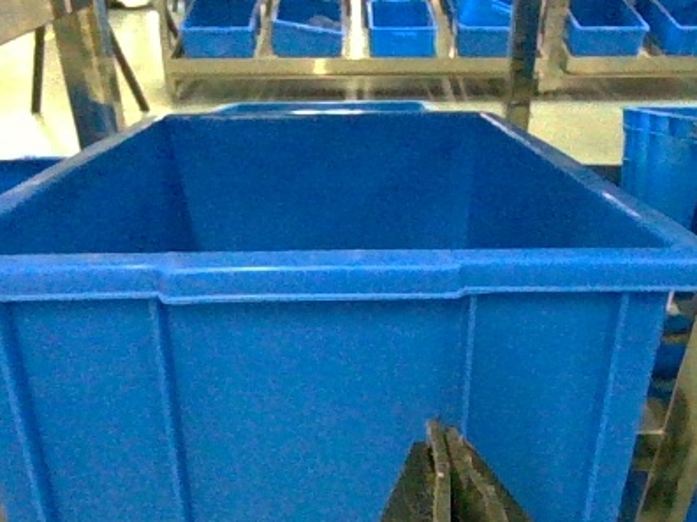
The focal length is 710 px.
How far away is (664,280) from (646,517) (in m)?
0.31

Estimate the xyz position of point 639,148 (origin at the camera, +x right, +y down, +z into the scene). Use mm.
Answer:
(424, -163, 1041)

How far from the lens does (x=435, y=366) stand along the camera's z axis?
312mm

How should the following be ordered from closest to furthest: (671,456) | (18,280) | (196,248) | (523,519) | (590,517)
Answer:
(523,519)
(18,280)
(590,517)
(671,456)
(196,248)

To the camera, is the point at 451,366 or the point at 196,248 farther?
the point at 196,248

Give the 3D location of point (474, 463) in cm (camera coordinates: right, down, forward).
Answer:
(1.6, 2.6, 8.9)

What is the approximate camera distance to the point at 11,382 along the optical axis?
0.31m

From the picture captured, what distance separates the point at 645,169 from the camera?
1027 mm

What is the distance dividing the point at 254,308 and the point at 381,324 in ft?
0.17

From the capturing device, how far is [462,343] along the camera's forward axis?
30.7 cm

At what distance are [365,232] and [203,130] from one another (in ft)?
0.64

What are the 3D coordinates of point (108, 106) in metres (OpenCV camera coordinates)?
(-0.354, -0.228, 1.098)

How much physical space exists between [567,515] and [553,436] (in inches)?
2.04

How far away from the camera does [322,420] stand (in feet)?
1.06

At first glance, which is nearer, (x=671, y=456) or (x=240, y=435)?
(x=240, y=435)

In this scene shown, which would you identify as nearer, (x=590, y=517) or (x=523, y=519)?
(x=523, y=519)

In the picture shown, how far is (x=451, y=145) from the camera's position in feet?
2.43

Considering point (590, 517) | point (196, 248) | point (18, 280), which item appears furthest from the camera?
point (196, 248)

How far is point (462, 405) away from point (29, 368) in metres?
0.19

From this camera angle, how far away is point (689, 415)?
47.2 centimetres

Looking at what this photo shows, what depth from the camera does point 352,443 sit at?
328mm

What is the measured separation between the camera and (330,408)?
12.61 inches

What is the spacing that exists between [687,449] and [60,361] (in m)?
0.41
